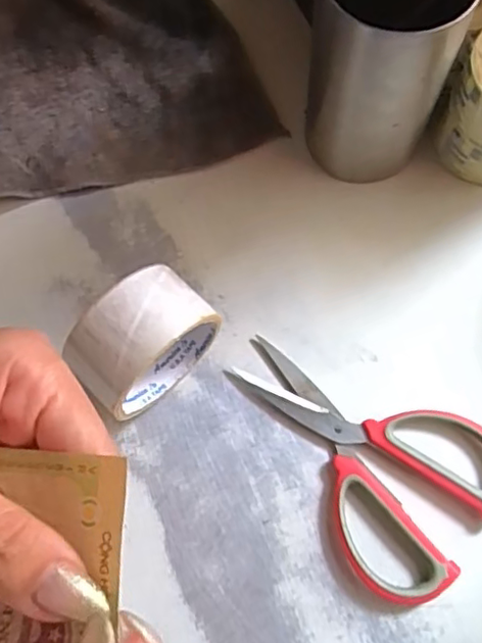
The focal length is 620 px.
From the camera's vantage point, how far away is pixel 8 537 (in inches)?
6.27

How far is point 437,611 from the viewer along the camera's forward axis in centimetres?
37.8

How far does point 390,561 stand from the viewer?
385 millimetres

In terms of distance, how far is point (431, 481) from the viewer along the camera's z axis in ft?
1.29

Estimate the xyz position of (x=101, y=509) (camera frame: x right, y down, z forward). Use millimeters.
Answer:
(-37, 50, 171)

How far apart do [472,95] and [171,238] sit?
22.4cm

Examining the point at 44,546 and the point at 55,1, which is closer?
the point at 44,546

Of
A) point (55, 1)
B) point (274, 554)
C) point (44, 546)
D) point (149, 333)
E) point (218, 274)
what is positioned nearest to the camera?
point (44, 546)

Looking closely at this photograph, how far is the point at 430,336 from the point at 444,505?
0.360 ft

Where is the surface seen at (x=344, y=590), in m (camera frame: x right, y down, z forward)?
(0.063, 0.163, 0.385)

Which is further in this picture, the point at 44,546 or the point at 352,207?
the point at 352,207

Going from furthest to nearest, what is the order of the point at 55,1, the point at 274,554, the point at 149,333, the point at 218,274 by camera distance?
the point at 55,1, the point at 218,274, the point at 274,554, the point at 149,333

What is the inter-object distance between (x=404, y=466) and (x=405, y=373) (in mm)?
62

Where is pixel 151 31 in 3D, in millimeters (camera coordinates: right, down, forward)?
(-71, -232, 485)

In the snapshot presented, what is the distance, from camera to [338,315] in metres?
0.43

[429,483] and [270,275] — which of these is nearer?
[429,483]

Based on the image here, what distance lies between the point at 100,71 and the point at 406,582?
426 mm

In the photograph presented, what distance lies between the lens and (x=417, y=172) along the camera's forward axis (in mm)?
454

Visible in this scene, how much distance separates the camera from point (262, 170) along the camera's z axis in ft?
1.51

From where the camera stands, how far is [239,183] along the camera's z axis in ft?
1.50

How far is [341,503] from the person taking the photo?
1.275ft

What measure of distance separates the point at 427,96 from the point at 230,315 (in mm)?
190

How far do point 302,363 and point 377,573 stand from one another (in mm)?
136
